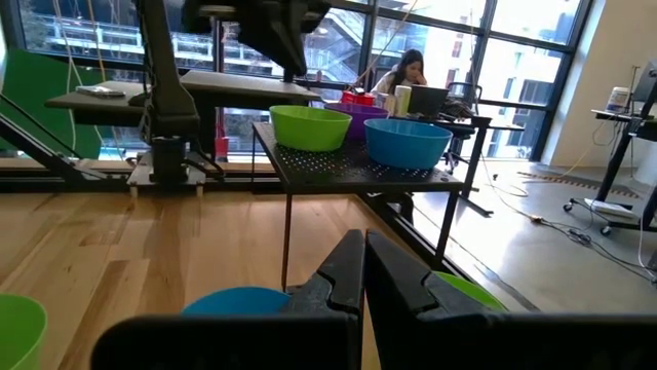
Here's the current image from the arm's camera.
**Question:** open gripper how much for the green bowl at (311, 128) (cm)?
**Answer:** 10.0

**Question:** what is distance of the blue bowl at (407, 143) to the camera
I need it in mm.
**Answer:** 414

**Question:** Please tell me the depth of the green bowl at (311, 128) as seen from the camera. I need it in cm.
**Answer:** 44.2

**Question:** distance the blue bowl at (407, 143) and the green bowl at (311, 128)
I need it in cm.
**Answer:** 12.6

